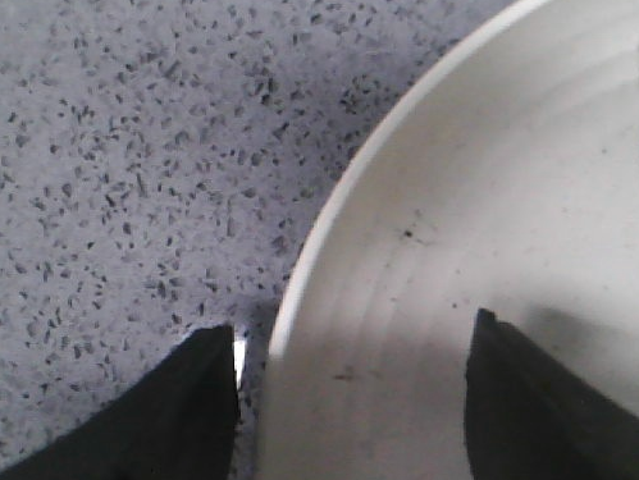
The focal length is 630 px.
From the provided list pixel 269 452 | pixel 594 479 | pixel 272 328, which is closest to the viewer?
pixel 594 479

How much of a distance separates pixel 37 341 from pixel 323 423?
70mm

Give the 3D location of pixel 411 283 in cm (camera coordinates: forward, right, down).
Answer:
(12.8, 1.9, 0.9)

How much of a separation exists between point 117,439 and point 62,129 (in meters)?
0.094

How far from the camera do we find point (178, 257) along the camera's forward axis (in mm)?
144

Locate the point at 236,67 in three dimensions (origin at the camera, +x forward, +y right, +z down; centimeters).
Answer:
(14.5, -1.9, -4.0)

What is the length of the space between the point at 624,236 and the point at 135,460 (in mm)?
103

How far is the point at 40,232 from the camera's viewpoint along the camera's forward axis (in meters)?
0.149

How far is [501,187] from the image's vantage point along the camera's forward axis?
12.8 centimetres

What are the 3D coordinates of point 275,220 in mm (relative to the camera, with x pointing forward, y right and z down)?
(141, -10, -4)

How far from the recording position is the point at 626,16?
116 mm

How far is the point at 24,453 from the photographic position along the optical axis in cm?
14.6

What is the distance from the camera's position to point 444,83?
4.33 inches

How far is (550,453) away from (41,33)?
142mm

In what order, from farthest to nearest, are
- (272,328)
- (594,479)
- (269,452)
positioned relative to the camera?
(272,328) > (269,452) > (594,479)

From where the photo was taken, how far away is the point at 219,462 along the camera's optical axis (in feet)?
0.356

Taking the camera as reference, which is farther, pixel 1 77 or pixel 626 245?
pixel 1 77

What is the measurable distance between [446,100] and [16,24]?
0.352 ft

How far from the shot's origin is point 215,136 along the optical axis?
14.4 cm

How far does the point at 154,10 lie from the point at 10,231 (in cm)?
6.1

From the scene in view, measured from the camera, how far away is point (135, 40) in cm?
14.9

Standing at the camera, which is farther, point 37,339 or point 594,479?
point 37,339
